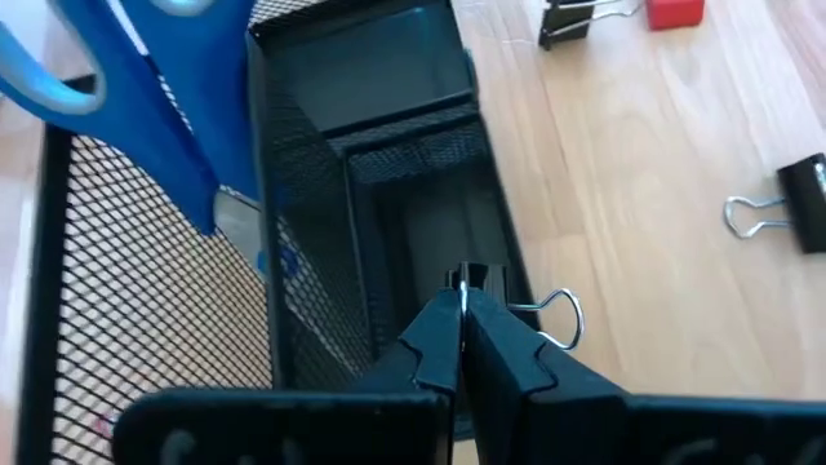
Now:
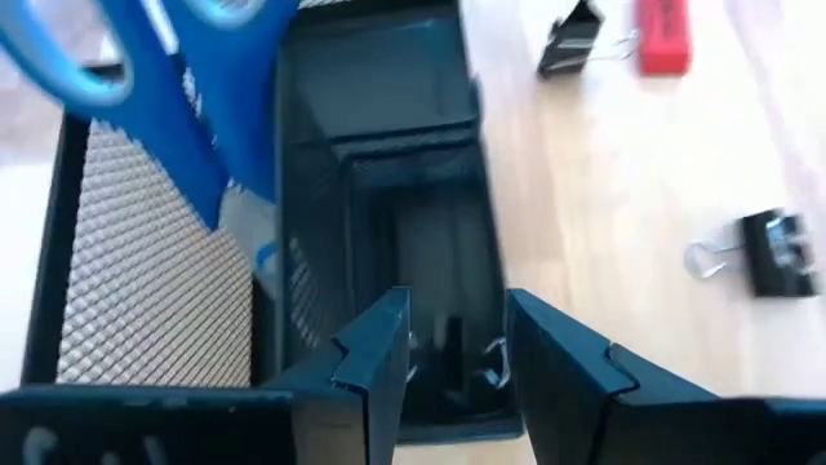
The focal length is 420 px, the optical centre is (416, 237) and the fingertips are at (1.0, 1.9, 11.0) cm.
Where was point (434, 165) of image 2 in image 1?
[438, 150]
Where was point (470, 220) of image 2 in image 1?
[482, 205]
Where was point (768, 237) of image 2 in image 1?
[819, 180]
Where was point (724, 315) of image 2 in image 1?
[774, 276]
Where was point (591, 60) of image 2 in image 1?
[596, 19]
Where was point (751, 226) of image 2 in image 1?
[791, 179]
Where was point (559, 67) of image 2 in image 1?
[562, 32]
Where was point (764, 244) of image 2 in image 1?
[815, 189]
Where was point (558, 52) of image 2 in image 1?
[559, 14]
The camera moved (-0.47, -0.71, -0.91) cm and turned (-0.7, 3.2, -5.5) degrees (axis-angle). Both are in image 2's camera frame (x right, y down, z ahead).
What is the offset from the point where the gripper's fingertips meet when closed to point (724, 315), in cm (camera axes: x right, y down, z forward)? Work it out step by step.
Same point in image 1: (774, 276)
Lens distortion: small
With the camera's turn undone = (774, 276) rotated by (0.7, -3.2, 5.5) degrees = (730, 301)
Shift in y = 301 - 315 = -14 px
Pixels from centre = 301 - 237 = 64 px
Depth = (focal length · move down - pixels from centre · move ahead) / shift = (420 · (-0.71) - 64 · (-0.91)) / (-14) = (-298.2 - (-58.24)) / (-14) = -239.96 / (-14) = 17.1 cm
Right of the camera ≈ 12.7 cm
Down from the camera ≈ 3.2 cm
Offset = (right, down, depth) - fingertips = (12.7, 3.2, 17.1) - (1.0, 1.9, 11.0) = (11.7, 1.3, 6.1) cm
Is that point where the fingertips would close? no
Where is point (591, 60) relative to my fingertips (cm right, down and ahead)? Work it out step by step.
Same point in image 1: (596, 19)
Lens distortion: small
With the camera's turn undone = (596, 19) rotated by (0.7, -3.2, 5.5) degrees = (590, 35)
Shift in y = 35 - 60 = -25 px
Pixels from centre = 35 - 237 = -202 px
Depth = (focal length · move down - pixels from centre · move ahead) / shift = (420 · (-0.71) - (-202) · (-0.91)) / (-25) = (-298.2 - 183.82) / (-25) = -482.02 / (-25) = 19.3 cm
Right of the camera ≈ 8.2 cm
Down from the camera ≈ -8.2 cm
Offset = (right, down, depth) - fingertips = (8.2, -8.2, 19.3) - (1.0, 1.9, 11.0) = (7.2, -10.1, 8.3) cm
Is that point where the fingertips would close? no
